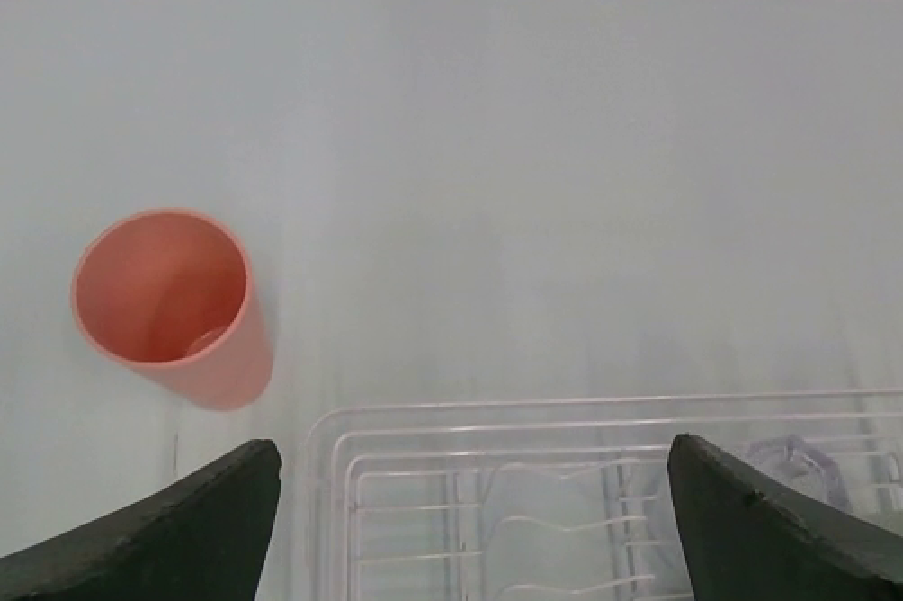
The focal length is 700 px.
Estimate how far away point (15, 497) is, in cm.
42.5
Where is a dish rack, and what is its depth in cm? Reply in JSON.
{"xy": [500, 589], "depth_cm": 43.4}
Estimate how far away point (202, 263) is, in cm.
39.5
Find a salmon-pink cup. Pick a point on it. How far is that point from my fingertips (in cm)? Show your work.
Where the fingertips would meet: at (472, 454), depth ≈ 14.9 cm
Salmon-pink cup: at (164, 303), depth ≈ 41.3 cm
Ahead = object depth − fingertip depth = 41.3 − 14.9 = 26.4 cm
Right of the fingertips ≈ -18.5 cm
Down from the fingertips ≈ -5.8 cm
Distance = √(ahead² + right² + down²) = √(26.4² + (-18.5)² + (-5.8)²) = 32.8 cm
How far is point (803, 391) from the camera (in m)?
0.50
